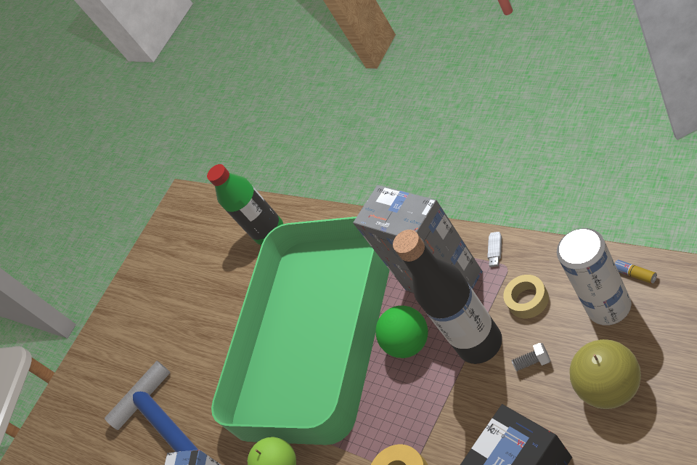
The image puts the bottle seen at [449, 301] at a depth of 103 cm.
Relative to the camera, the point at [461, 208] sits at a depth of 232 cm.
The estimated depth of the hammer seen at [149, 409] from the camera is 131 cm.
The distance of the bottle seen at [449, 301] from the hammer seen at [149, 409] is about 51 cm.
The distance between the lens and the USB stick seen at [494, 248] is 121 cm.
